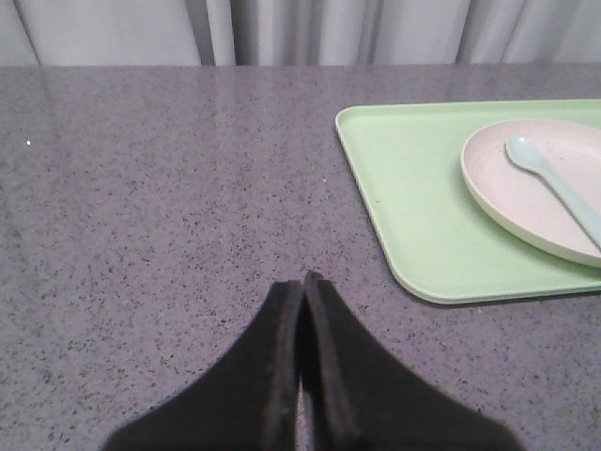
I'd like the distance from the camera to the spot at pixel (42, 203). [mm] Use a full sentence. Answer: Measured from the camera, the spot at pixel (42, 203) is 381mm away.
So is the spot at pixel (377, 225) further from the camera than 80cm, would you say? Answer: no
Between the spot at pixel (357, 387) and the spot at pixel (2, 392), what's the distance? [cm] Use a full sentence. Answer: Measured in 3D, the distance from the spot at pixel (357, 387) to the spot at pixel (2, 392) is 27.2cm.
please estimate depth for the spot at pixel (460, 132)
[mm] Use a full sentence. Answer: From the lens, the spot at pixel (460, 132) is about 501mm away.
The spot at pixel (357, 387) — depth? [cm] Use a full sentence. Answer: In this image, the depth of the spot at pixel (357, 387) is roughly 6.6cm.
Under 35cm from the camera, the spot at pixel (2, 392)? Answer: yes
